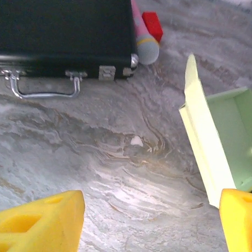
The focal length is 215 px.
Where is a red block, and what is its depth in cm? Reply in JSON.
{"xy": [152, 25], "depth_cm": 44.2}
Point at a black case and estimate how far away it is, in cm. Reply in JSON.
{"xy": [53, 22], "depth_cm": 34.4}
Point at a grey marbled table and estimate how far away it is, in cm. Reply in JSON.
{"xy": [80, 148], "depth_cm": 34.6}
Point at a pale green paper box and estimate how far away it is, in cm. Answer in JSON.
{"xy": [238, 132], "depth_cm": 34.7}
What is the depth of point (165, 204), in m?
0.345
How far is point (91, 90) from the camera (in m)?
0.388
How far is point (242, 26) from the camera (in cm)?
56.0
